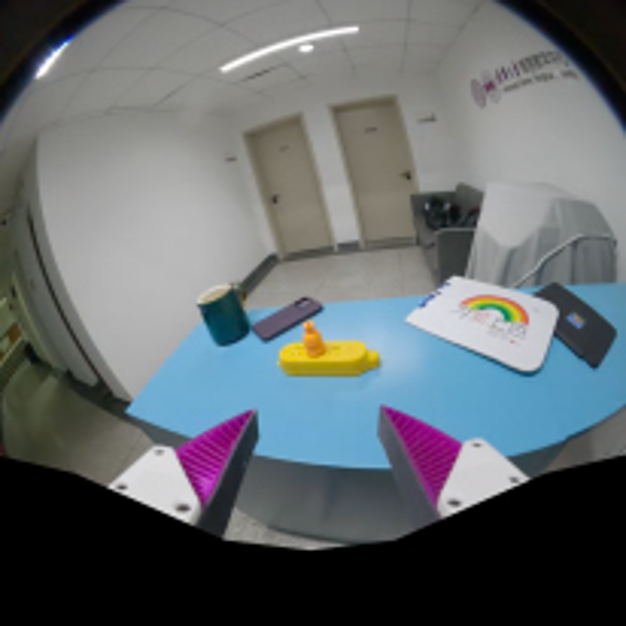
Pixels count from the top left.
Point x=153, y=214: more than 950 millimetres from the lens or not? Yes.
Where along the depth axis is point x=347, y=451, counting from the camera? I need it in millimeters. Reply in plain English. About 301 millimetres.
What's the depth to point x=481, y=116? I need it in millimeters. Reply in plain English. Approximately 1454 millimetres.
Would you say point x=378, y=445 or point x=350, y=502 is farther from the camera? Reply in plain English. Point x=350, y=502 sits farther back.
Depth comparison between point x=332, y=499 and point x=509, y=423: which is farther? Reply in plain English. Probably point x=332, y=499.
